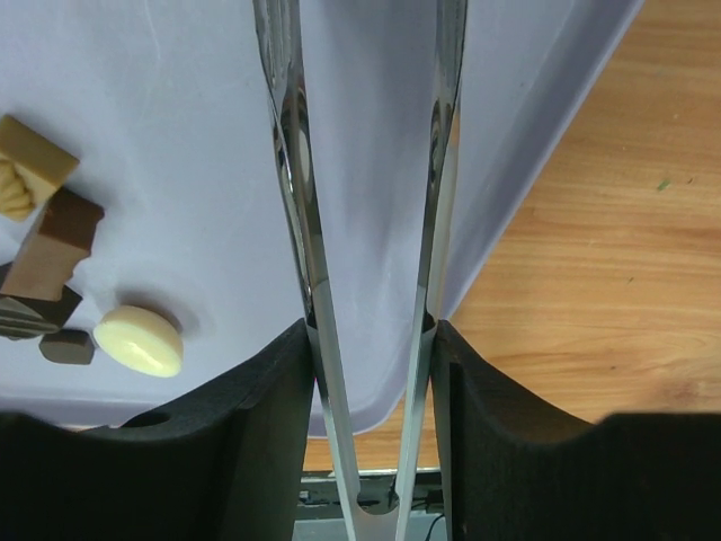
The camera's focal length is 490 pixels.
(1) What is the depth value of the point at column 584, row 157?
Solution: Its depth is about 0.154 m.
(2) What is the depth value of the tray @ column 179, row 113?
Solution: Its depth is about 0.137 m.
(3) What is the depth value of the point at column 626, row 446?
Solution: Its depth is about 0.031 m.
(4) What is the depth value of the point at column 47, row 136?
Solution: Its depth is about 0.141 m.
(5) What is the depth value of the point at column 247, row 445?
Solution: Its depth is about 0.076 m.
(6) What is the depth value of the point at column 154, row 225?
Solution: Its depth is about 0.169 m.
